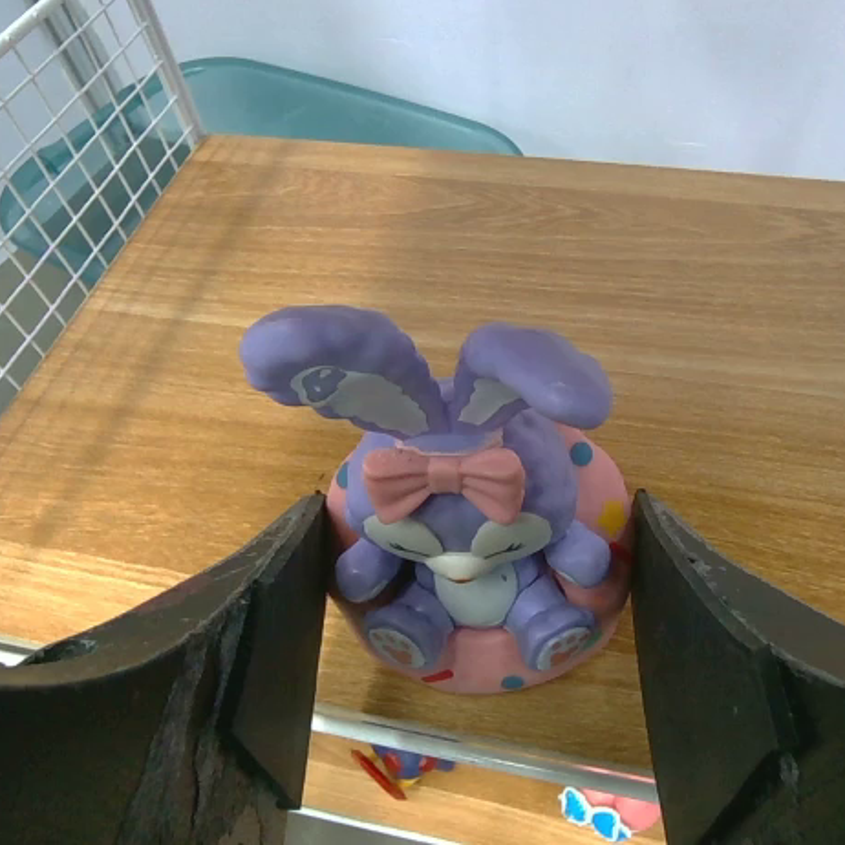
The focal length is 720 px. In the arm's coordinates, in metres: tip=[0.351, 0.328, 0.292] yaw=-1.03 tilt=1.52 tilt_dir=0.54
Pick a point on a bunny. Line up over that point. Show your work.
Bunny: pixel (450, 496)
Where the gripper would land: (488, 509)
Error right in the picture ≈ -0.004 m
Error up in the picture ≈ -0.015 m
Picture right, in the arm's axes = (cos(yaw), sin(yaw)) = (cos(-1.03), sin(-1.03)) = (0.515, -0.857)
Picture up, in the arm's axes = (-sin(yaw), cos(yaw)) = (0.857, 0.515)
Move = error right × picture right + error up × picture up = -0.004 × (0.515, -0.857) + (-0.015) × (0.857, 0.515) = (-0.015, -0.004) m
Target = tip + move = (0.351, 0.328) + (-0.015, -0.004) = (0.336, 0.324) m
Distance to move = √((-0.015)² + (-0.004)²) = 0.016 m
Lined up before moving (within 0.02 m)? 0.016 < 0.02, so yes
